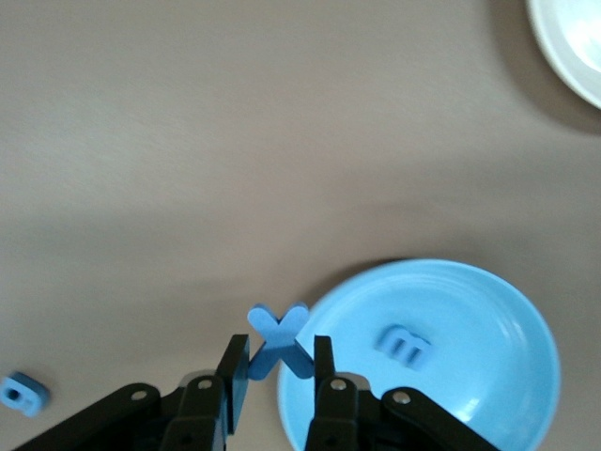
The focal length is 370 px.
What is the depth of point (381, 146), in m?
0.249
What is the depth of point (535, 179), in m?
0.253
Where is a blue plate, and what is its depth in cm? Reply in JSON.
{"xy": [441, 328], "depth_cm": 26.8}
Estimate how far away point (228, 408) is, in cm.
12.4
